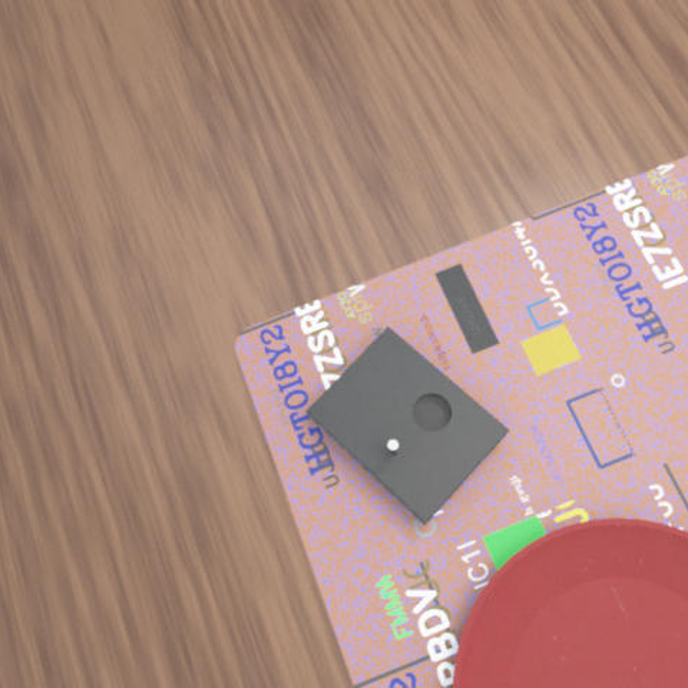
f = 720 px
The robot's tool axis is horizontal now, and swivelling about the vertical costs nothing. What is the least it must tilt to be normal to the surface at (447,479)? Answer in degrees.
90

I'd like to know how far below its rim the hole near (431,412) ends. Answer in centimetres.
0.5

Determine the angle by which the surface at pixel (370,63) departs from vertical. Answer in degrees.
90

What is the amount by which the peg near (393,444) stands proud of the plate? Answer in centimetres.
1.7

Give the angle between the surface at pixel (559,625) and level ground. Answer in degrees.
0

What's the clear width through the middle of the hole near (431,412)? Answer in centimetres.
1.9

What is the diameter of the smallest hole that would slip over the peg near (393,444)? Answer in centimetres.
0.5

